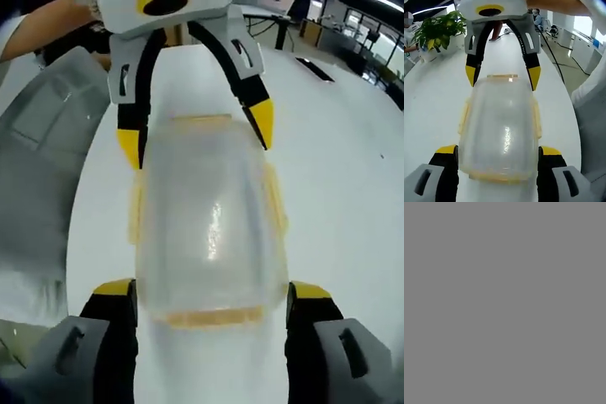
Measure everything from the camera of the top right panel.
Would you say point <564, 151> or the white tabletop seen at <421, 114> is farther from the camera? white tabletop seen at <421, 114>
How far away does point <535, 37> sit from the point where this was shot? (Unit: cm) 10
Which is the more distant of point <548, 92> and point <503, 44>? point <503, 44>
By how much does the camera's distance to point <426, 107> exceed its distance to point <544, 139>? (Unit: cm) 7
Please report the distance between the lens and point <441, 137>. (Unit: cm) 18
